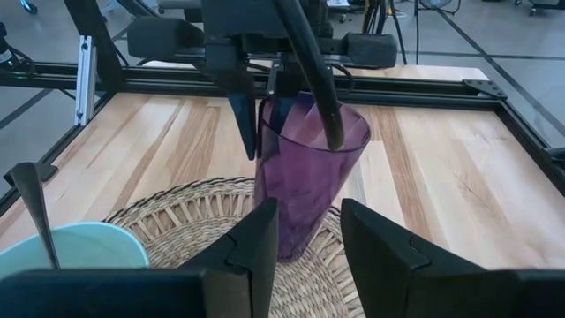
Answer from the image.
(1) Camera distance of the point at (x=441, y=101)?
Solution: Its depth is about 52.7 centimeters.
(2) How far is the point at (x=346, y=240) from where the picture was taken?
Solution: 9.6 centimeters or so.
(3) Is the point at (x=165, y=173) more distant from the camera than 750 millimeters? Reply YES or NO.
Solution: NO.
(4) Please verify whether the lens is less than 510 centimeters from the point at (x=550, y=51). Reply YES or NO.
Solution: YES.
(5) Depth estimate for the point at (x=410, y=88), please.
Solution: Looks like 55.6 centimeters.
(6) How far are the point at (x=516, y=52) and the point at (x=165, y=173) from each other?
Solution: It's about 366.9 centimeters.
